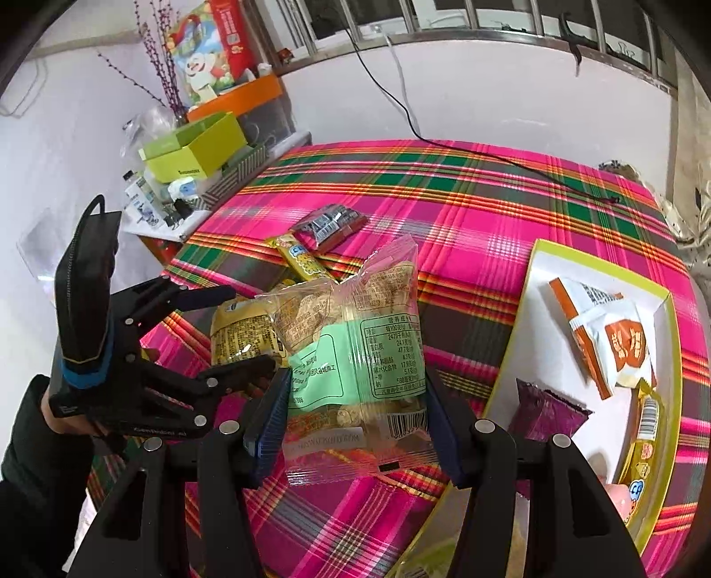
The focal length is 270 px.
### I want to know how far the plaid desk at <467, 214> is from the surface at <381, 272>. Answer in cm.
21.0 cm

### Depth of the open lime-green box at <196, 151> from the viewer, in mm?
425 mm

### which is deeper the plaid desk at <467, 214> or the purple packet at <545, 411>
the plaid desk

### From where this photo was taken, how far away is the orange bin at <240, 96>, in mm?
487 mm

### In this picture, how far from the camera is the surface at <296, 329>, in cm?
11.5 cm

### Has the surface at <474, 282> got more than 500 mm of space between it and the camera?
no

